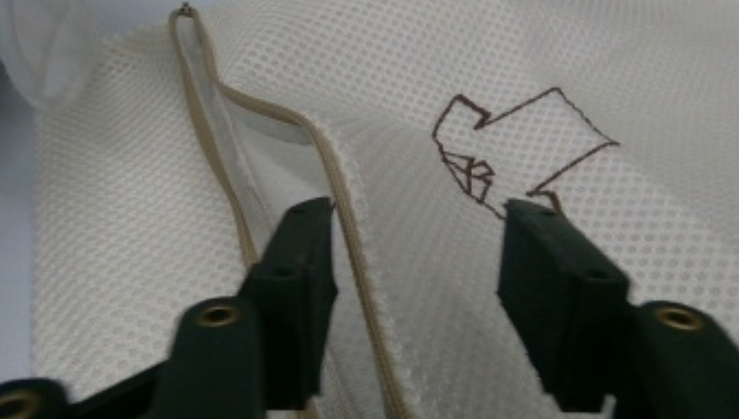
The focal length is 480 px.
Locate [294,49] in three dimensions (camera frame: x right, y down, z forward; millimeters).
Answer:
(-28, -60, 181)

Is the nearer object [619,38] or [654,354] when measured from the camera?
[654,354]

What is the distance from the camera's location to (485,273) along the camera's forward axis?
0.129m

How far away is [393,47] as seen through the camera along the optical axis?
0.604ft

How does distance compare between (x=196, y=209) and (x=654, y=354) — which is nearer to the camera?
(x=654, y=354)

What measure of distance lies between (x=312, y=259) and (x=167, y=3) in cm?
22.5

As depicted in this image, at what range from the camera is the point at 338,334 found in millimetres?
125

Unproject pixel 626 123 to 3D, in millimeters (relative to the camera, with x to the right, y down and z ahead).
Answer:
(96, -32, 177)

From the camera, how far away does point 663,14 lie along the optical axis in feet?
0.724

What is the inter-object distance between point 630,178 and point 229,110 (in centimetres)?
14.3

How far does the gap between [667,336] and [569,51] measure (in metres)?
0.162

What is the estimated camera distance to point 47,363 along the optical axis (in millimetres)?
133

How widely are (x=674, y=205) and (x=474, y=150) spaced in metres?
0.066

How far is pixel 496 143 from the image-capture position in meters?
0.171

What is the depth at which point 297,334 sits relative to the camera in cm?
7.5

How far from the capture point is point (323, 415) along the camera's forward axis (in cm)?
12.2

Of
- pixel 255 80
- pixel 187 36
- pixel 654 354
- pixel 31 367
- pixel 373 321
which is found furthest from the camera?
pixel 187 36
